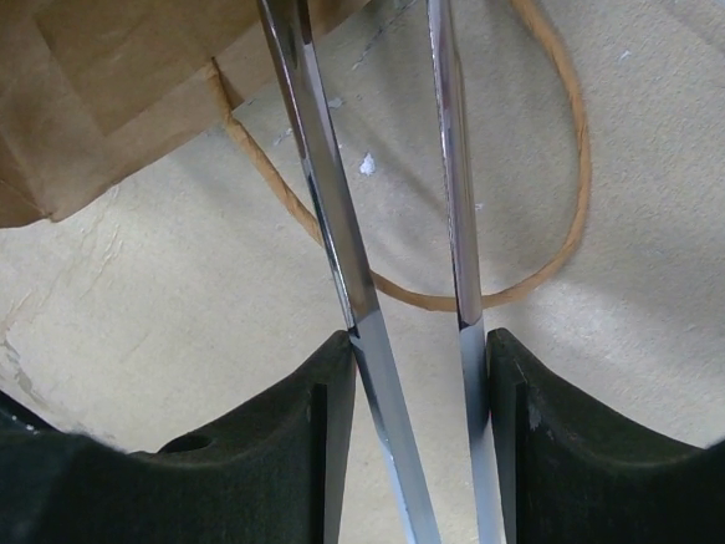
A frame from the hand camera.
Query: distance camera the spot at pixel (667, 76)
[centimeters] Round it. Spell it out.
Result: Thirteen centimetres.
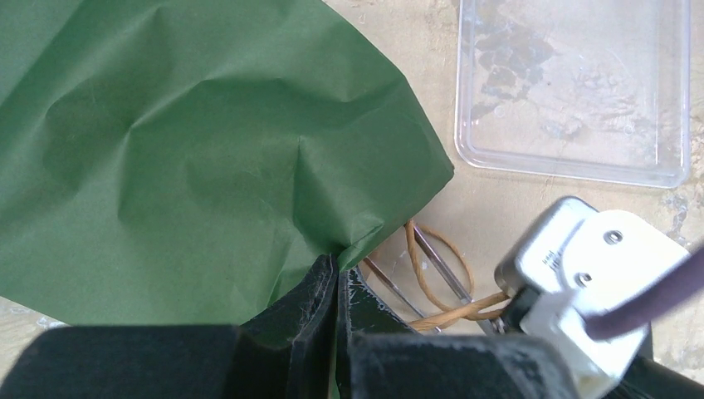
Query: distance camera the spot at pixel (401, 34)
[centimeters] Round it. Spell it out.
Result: Thirty-two centimetres.
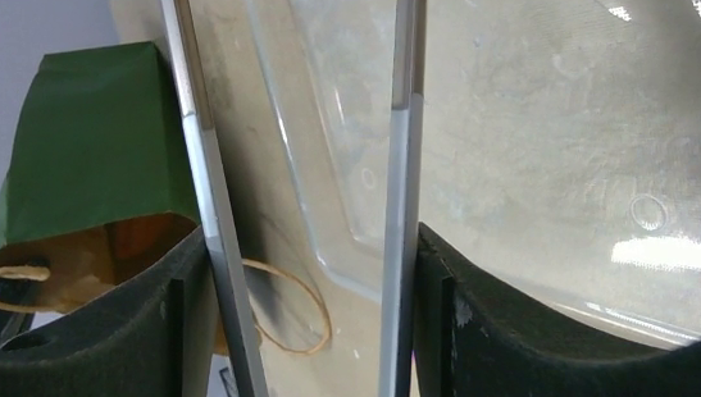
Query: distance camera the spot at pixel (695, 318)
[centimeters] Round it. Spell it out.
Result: Sixteen centimetres.
